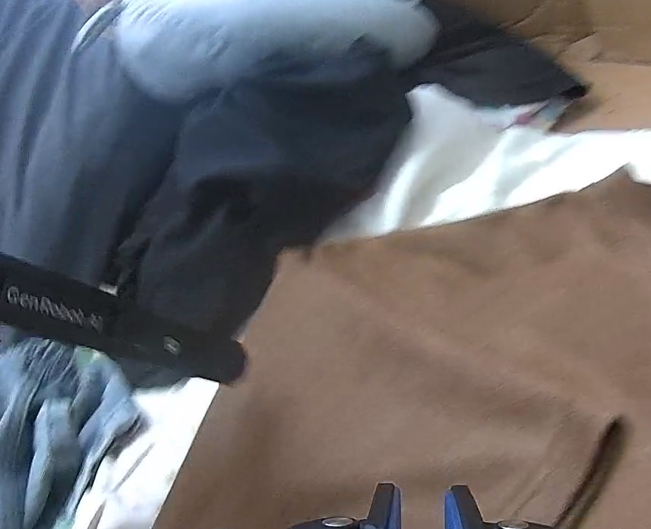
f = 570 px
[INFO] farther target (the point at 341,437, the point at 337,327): point at 337,327
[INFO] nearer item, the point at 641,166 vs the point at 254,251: point at 641,166
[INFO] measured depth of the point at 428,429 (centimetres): 20.8
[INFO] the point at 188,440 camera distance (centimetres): 28.1
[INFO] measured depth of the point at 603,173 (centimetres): 27.4
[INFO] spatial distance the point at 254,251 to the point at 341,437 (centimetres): 13.0
